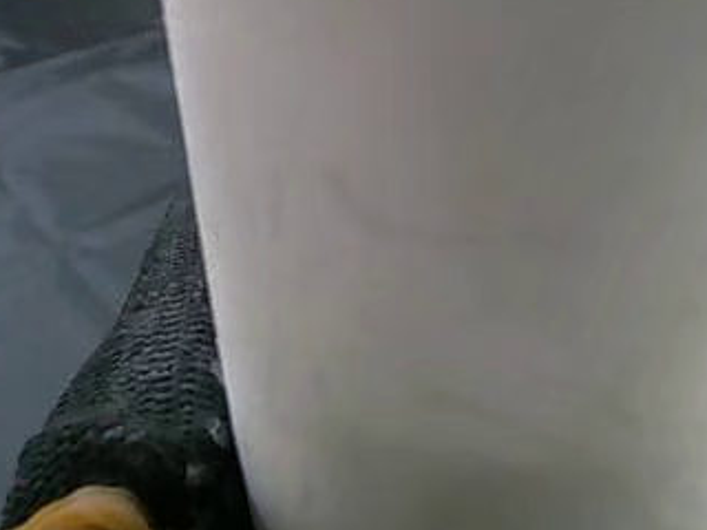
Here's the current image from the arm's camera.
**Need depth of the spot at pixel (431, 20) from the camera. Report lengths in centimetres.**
about 4.9 cm

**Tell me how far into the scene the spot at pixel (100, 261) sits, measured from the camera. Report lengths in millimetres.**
about 450 mm

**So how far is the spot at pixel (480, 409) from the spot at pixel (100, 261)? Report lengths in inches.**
about 16.2 in

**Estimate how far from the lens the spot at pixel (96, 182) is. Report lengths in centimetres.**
about 49.9 cm

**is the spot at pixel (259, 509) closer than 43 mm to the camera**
no

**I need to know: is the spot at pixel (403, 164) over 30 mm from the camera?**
yes

